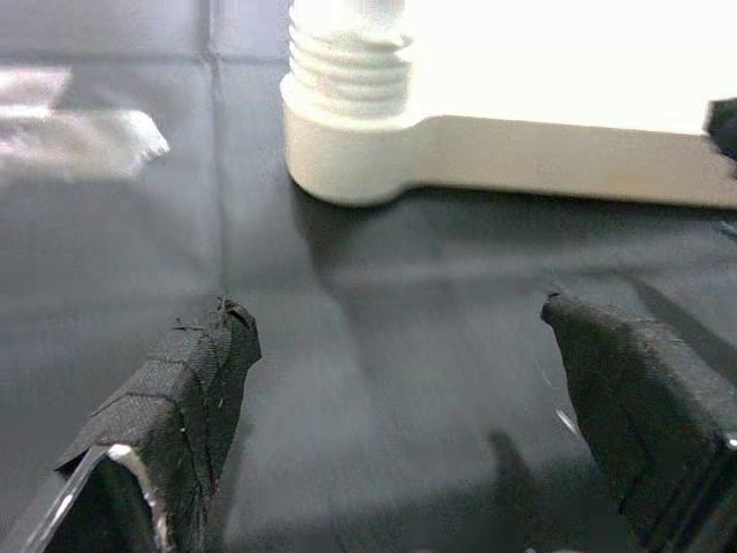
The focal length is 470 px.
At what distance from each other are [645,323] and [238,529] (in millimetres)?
96

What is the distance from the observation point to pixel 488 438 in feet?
0.420

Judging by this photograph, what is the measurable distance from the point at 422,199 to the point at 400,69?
5.6 cm

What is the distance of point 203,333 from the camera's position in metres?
0.081

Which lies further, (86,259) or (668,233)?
(668,233)

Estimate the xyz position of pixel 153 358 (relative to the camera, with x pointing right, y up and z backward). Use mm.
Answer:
(-35, -13, -75)

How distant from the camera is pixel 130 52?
261 millimetres

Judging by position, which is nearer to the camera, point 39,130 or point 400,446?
point 400,446

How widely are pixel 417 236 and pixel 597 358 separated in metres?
0.101

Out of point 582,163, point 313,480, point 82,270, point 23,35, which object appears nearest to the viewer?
point 313,480

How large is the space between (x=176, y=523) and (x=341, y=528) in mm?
51

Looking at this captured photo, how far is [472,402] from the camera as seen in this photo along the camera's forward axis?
13.5cm

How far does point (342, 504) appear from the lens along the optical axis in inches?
4.42

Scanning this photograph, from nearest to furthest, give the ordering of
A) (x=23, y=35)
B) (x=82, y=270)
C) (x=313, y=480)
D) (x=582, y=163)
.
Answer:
(x=313, y=480), (x=82, y=270), (x=582, y=163), (x=23, y=35)

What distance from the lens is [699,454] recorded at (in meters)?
0.062

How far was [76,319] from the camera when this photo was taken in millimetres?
136

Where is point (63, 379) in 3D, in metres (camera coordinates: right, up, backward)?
(-0.082, -0.028, -0.122)

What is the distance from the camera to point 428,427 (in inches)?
5.04

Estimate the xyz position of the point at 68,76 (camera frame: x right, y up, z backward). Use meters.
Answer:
(-0.154, 0.100, -0.232)

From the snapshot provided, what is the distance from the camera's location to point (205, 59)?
267 mm

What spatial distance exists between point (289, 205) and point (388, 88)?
0.059 metres

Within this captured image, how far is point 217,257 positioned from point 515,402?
107 mm

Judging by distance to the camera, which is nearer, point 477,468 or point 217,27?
point 477,468
